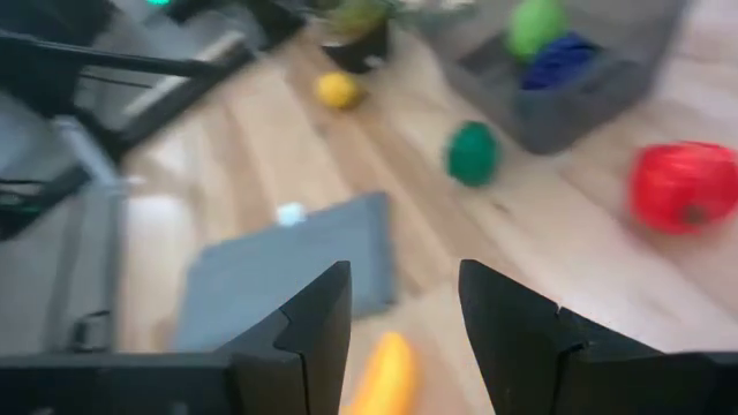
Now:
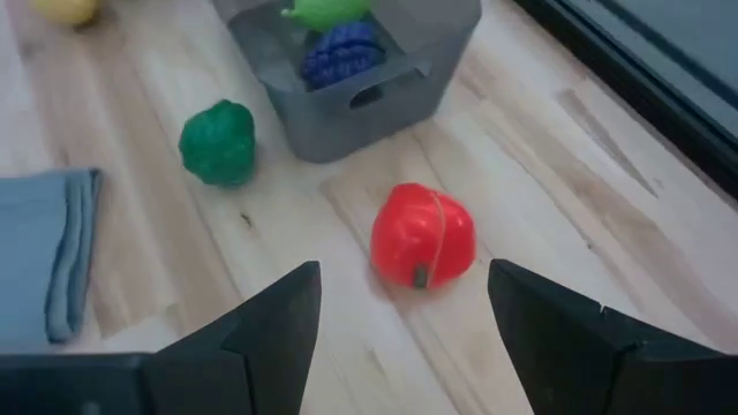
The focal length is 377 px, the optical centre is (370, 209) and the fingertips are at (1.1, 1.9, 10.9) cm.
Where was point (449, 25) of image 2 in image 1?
[652, 15]
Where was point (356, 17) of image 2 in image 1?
[560, 35]
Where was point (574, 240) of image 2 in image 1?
out of view
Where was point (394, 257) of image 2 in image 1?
[660, 202]
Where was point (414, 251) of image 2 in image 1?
[680, 194]
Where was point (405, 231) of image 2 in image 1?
[667, 178]
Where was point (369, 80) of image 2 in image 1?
[589, 73]
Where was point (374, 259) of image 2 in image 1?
[635, 212]
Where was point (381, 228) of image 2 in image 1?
[636, 183]
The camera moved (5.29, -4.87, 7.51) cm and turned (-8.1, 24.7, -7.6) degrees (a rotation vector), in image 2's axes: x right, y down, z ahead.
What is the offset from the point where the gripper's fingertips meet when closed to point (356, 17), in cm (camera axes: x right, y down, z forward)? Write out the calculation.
Match in image 1: (560, 35)
Lens distortion: small
With the camera's turn undone = (560, 35) rotated by (8.1, -24.7, 7.6) degrees = (413, 8)
Disparity in x = 413 - 356 = 57 px
Pixels from centre = 413 - 370 = 43 px
Depth = (focal length * move right - pixels from centre * move ahead) / disparity = (377 * 5.29 - 43 * 7.51) / 57 = (1994.33 - 322.93) / 57 = 1671.4 / 57 = 29.3 cm
Right of the camera = (x - centre x) * depth / focal length = (356 - 370) * 29.3 / 377 = -1.1 cm
Down from the camera = (y - centre y) * depth / focal length = (17 - 209) * 29.3 / 377 = -14.9 cm
Offset = (right, down, depth) - fingertips = (-1.1, -14.9, 29.3) - (1.1, 1.9, 10.9) = (-2.2, -16.8, 18.4) cm
Is that point where the fingertips would close? no
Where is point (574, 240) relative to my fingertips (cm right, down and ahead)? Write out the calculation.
Match in image 1: out of view, so can't triangulate
Estimated depth ~ 24.6 cm
Right of the camera ~ 13.5 cm
Down from the camera ~ 2.0 cm
Offset = (right, down, depth) - fingertips = (13.5, 2.0, 24.6) - (1.1, 1.9, 10.9) = (12.4, 0.1, 13.7) cm
Is that point where the fingertips would close? no
